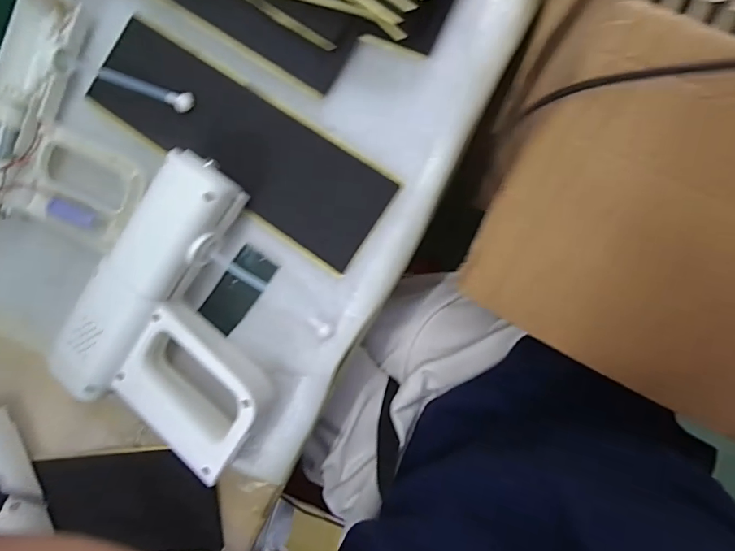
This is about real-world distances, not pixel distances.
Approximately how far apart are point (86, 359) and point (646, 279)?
0.413m

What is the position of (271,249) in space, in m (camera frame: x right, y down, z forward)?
(-0.087, -0.023, 0.419)

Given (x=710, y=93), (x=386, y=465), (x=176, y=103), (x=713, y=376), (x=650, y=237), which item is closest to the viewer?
(x=710, y=93)

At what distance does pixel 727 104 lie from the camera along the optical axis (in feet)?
0.841

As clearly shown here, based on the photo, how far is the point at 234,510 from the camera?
16.46 inches

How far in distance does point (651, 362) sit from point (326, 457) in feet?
1.099

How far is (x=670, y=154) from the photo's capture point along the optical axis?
27.7 centimetres

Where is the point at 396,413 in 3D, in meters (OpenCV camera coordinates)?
(0.029, 0.147, 0.508)

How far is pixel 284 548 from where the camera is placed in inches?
46.76

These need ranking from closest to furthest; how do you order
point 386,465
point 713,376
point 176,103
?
1. point 713,376
2. point 176,103
3. point 386,465

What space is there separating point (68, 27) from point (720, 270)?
1.801 feet

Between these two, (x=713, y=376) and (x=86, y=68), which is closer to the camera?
(x=713, y=376)

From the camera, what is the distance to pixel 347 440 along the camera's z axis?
0.522 m

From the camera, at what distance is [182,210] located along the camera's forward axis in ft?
1.157

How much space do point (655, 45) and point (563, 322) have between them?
0.590 feet

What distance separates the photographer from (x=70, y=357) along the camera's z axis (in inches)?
14.55

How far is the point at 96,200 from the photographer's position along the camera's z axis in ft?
1.350

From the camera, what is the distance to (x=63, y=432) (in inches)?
16.93

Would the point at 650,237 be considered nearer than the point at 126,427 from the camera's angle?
Yes

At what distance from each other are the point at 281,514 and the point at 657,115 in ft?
4.062

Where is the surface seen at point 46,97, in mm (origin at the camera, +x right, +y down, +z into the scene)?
(-301, -166, 423)

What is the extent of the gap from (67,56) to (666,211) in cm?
50.5
